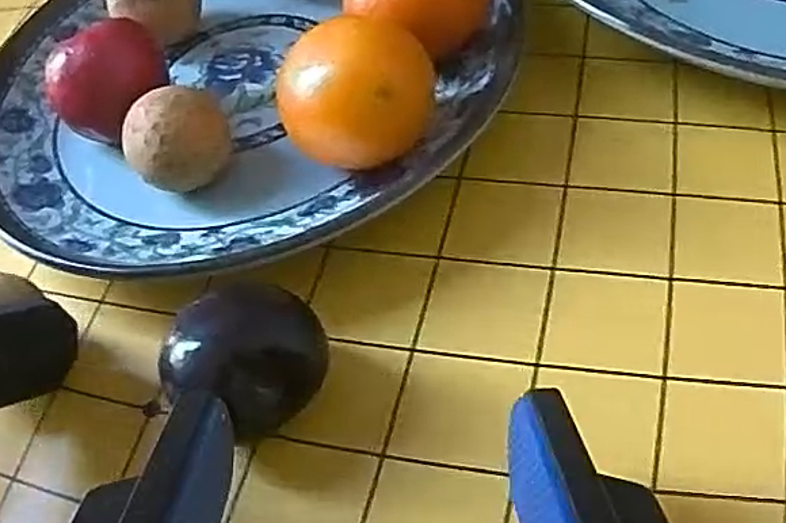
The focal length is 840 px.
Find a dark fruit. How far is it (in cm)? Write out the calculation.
Position in the image: (244, 352)
Edges: (176, 316), (315, 396)
Span in the image = √((315 − 176)² + (396 − 316)²) = 160 px
Actual span ≈ 2.7 cm
Depth = focal length × actual span / span in the image = 840 × 2.7 / 160 = 14.2 cm
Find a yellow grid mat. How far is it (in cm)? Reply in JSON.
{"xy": [779, 264], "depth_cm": 15.2}
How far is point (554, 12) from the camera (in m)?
0.218
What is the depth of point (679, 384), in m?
0.140
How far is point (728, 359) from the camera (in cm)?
14.1
